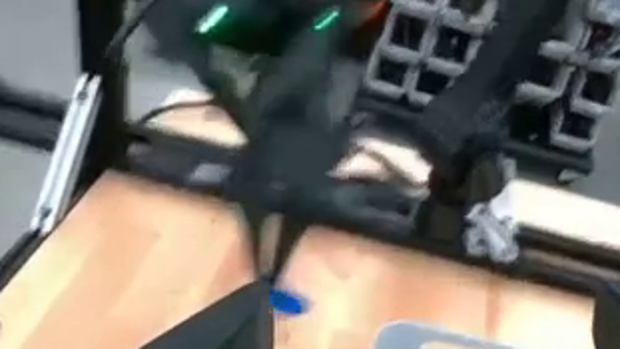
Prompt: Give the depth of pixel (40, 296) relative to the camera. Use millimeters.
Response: about 558mm

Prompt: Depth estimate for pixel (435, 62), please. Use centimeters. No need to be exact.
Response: about 223cm

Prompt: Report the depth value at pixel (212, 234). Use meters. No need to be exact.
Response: about 0.65m

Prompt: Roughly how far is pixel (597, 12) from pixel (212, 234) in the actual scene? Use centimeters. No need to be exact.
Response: about 179cm

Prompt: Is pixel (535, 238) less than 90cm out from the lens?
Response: yes

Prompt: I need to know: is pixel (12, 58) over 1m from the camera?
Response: yes

